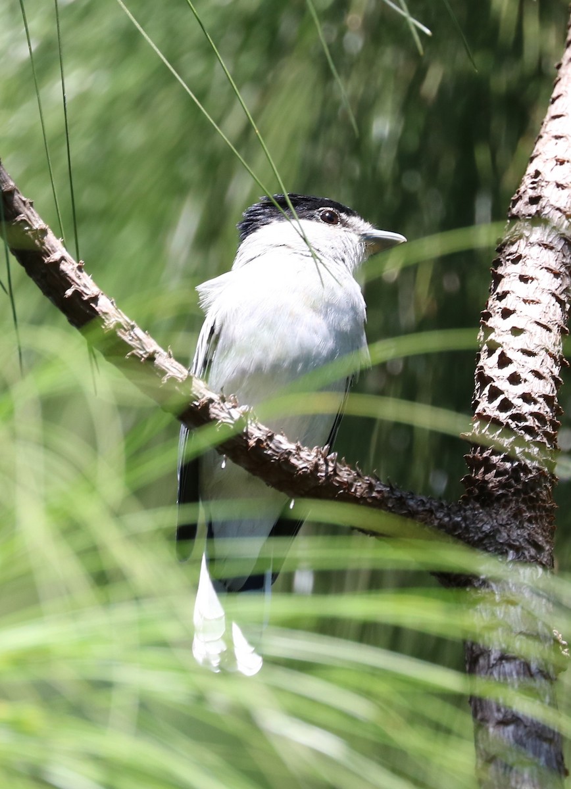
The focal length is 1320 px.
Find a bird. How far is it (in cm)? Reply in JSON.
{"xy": [251, 367], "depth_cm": 36.2}
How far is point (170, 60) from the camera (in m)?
0.302
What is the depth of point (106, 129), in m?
0.302
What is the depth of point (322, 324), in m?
0.361
